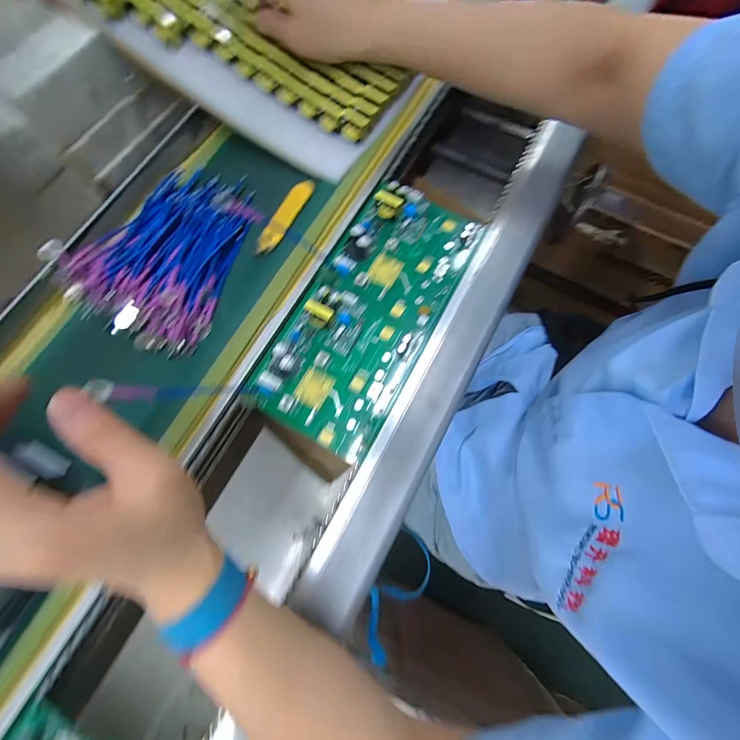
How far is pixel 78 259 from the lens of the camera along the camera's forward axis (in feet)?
0.977

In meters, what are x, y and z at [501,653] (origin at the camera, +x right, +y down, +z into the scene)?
(0.326, 0.702, 0.818)

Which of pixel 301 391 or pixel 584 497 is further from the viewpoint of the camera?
pixel 301 391

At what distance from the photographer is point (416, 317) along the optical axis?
306 mm

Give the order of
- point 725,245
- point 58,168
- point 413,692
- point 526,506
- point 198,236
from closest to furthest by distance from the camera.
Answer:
point 725,245 → point 526,506 → point 198,236 → point 58,168 → point 413,692

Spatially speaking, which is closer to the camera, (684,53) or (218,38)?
(684,53)

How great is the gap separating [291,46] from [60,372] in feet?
1.251

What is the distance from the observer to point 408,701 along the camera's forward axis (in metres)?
0.423

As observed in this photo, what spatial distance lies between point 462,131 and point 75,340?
1.731 feet

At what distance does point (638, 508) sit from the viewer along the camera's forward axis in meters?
0.186

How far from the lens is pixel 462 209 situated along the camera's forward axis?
1.545 ft

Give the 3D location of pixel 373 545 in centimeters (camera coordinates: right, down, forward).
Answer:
(0.2, 13.1, 24.6)

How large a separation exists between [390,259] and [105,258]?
0.258m

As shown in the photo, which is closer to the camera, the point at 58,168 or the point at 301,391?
the point at 301,391

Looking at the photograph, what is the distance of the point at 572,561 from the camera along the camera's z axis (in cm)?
19.3

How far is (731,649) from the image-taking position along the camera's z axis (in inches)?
5.25

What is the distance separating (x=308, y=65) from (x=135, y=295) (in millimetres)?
278

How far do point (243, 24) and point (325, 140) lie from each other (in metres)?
0.137

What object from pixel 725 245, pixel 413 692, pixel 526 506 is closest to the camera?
pixel 725 245

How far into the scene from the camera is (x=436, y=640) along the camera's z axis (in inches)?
34.79

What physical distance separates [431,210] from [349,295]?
0.126 m

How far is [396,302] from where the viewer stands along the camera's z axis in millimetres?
312

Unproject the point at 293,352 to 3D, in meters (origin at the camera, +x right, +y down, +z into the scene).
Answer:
(-0.070, -0.016, 0.302)
